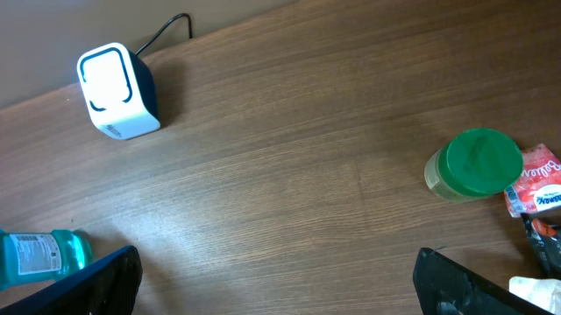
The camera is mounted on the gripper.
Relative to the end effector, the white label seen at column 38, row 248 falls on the left.
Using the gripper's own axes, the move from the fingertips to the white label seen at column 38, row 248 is 321 millimetres left, 196 millimetres down and 216 millimetres forward.
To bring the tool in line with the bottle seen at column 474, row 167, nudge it right.
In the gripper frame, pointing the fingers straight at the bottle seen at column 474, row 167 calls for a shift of 190 millimetres right and 52 millimetres down.
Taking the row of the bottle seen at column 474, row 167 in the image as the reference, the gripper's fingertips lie below it.
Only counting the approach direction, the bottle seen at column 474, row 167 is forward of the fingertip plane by 174 millimetres.
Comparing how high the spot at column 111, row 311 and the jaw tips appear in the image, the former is lower.
